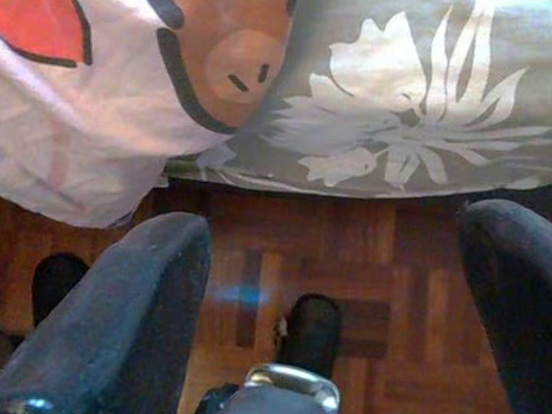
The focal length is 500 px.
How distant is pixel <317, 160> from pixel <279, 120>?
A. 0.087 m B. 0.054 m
A.
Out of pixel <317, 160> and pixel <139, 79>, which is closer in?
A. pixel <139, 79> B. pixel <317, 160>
A.
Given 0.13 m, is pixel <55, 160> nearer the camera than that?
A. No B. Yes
A.
